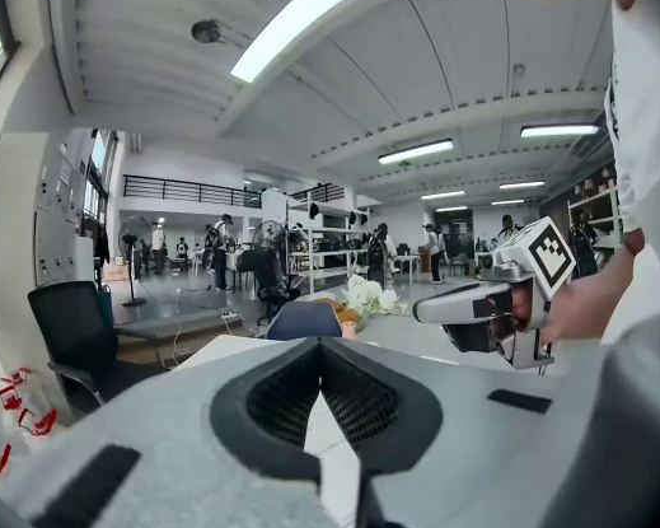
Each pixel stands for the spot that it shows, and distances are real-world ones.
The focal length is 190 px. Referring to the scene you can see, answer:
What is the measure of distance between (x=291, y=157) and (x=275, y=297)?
2.53 meters

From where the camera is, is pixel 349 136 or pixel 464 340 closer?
pixel 464 340

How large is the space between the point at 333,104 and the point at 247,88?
42.19 inches

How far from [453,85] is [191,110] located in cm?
317.6

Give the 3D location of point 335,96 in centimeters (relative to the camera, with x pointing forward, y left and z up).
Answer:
(175.6, -9.1, 194.6)

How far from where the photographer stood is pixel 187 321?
2.05m

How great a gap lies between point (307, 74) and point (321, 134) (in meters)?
1.35

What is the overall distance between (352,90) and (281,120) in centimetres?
105.8

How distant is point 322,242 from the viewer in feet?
11.22

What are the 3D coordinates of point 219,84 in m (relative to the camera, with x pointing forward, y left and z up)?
(1.305, 1.136, 1.855)

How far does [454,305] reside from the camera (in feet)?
0.62

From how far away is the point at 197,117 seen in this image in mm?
1719

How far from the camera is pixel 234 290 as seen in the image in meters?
3.64

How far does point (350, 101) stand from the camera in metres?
1.85

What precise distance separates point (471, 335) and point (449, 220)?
6.25 metres

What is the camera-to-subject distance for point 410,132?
7.660ft

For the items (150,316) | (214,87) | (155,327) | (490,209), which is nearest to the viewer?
(214,87)

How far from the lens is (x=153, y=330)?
168.8 centimetres

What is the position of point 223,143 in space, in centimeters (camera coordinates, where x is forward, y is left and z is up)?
(215.9, 150.4, 169.5)

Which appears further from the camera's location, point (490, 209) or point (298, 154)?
point (490, 209)

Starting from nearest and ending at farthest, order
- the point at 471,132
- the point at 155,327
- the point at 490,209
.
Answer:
the point at 155,327, the point at 471,132, the point at 490,209

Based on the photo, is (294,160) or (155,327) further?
(294,160)

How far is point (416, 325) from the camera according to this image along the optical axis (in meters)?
2.61
